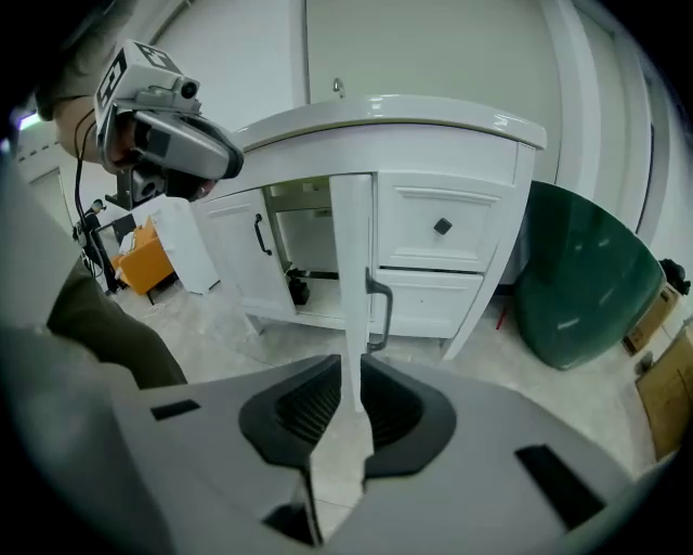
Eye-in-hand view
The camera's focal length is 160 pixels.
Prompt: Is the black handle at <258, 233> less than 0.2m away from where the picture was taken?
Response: no

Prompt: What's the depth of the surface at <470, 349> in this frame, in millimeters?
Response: 619mm

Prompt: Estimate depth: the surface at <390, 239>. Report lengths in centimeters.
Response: 36.5cm

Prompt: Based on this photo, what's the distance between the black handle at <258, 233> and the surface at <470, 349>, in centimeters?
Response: 96.5cm

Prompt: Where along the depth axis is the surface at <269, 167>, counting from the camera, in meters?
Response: 0.322m

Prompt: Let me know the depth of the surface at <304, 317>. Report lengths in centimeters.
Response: 61.7cm

